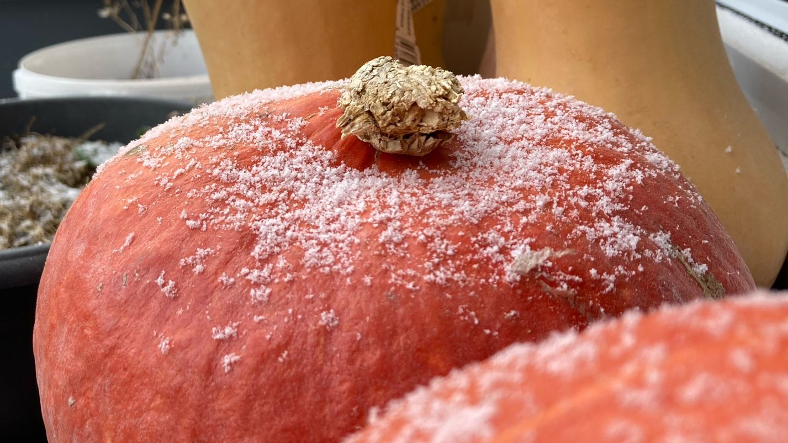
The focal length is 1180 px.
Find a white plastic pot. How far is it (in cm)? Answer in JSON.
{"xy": [118, 68], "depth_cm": 105.5}
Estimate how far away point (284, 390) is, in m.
0.43
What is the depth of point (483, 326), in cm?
43.0
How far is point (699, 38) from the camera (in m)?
0.57
